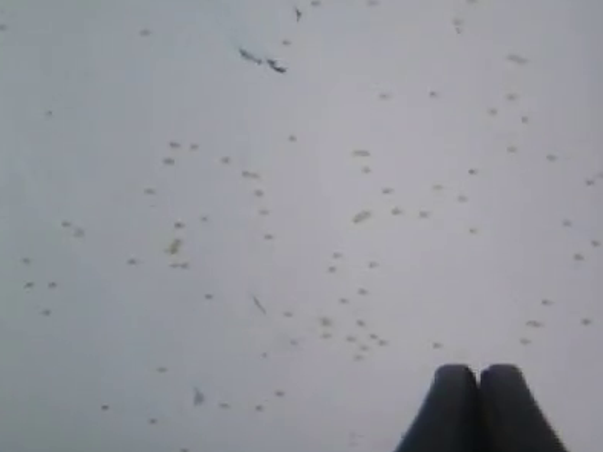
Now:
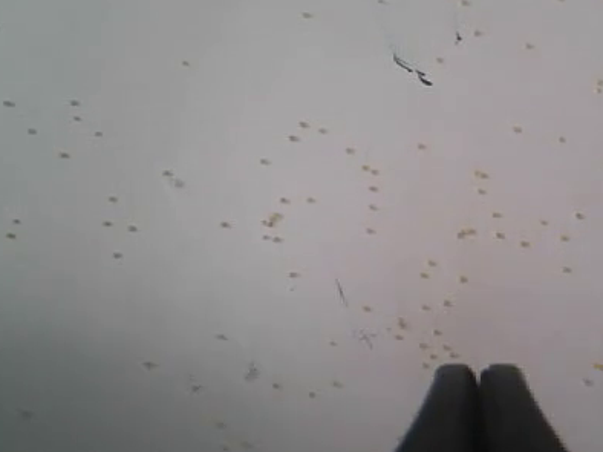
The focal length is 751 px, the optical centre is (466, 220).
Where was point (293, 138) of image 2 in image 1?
[167, 161]
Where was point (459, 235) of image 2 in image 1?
[355, 219]
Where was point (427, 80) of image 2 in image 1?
[280, 67]
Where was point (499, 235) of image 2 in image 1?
[395, 211]
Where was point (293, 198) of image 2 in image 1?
[186, 221]
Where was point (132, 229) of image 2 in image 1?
[51, 285]
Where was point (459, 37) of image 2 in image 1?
[299, 13]
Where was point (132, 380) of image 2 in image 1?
[96, 426]
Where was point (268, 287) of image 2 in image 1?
[189, 314]
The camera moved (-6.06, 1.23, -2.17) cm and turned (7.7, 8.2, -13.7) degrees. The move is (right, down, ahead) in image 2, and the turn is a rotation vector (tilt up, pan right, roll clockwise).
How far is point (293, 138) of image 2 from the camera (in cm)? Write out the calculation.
In image 1: (167, 161)
Lens distortion: small
Corrected for the turn = (167, 161) rotated by (-7.7, -8.2, 13.7) degrees = (50, 174)
Shift in x = 50 − 293 = -243 px
Pixels from centre = 50 − 466 = -416 px
Depth = (focal length × move right − pixels from centre × move ahead) ÷ shift = (751 × (-6.06) − (-416) × (-2.17)) ÷ (-243) = (-4551.06 − 902.72) ÷ (-243) = -5453.78 ÷ (-243) = 22.4 cm
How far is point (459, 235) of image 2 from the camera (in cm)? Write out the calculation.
In image 1: (355, 219)
Lens distortion: small
Corrected for the turn = (355, 219) rotated by (-7.7, -8.2, 13.7) degrees = (233, 281)
Shift in x = 233 − 459 = -226 px
Pixels from centre = 233 − 466 = -233 px
Depth = (focal length × move right − pixels from centre × move ahead) ÷ shift = (751 × (-6.06) − (-233) × (-2.17)) ÷ (-226) = (-4551.06 − 505.61) ÷ (-226) = -5056.67 ÷ (-226) = 22.4 cm
